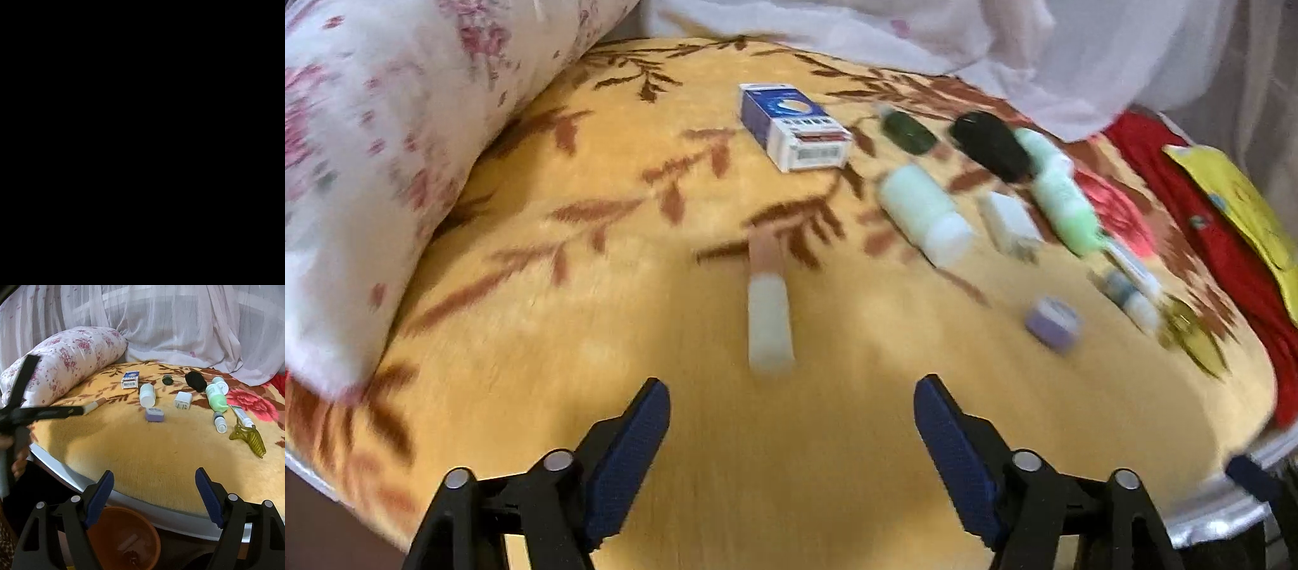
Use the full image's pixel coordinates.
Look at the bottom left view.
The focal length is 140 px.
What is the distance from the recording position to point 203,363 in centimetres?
54.8

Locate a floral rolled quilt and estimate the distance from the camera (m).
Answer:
(66, 359), 0.390 m

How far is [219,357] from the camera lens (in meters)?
0.498

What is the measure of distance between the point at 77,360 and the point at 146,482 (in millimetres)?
501

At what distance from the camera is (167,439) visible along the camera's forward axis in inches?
7.67

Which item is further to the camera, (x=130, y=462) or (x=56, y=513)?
(x=130, y=462)

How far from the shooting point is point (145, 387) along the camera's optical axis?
0.345 metres

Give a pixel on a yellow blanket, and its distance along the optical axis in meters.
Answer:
(175, 456), 0.170 meters

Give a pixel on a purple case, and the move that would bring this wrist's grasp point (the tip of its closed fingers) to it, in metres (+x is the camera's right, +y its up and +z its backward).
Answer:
(154, 415), offset (0.009, 0.067, -0.108)

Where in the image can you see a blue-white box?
(130, 380)

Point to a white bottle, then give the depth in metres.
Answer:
(147,395), 0.314 metres

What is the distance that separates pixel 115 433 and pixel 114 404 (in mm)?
136

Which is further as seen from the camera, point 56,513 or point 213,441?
point 213,441

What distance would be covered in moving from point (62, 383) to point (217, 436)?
0.488 metres

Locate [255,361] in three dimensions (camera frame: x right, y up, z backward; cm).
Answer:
(48.7, 31.2, -38.8)

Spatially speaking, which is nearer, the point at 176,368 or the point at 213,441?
the point at 213,441

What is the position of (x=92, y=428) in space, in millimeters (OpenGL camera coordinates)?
(-95, -1, -245)

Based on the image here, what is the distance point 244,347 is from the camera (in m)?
0.412

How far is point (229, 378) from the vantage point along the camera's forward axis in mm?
459

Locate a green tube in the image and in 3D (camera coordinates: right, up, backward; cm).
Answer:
[216, 397], at (17.6, 7.5, -28.6)

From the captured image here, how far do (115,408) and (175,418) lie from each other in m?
0.139

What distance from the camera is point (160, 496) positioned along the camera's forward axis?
0.153 metres

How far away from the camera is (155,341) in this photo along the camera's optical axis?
2.019 feet
